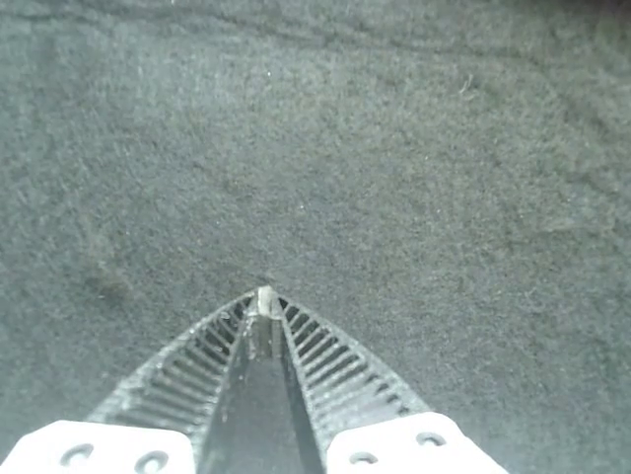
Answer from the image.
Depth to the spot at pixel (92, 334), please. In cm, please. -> approx. 14.2 centimetres
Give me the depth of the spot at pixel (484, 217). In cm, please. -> approx. 15.6 centimetres
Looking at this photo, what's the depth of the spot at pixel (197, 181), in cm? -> approx. 15.3 centimetres
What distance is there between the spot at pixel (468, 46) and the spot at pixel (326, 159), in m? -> approx. 0.070 metres
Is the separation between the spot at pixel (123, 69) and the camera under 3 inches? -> no
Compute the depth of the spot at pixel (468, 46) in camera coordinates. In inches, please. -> approx. 6.6 inches
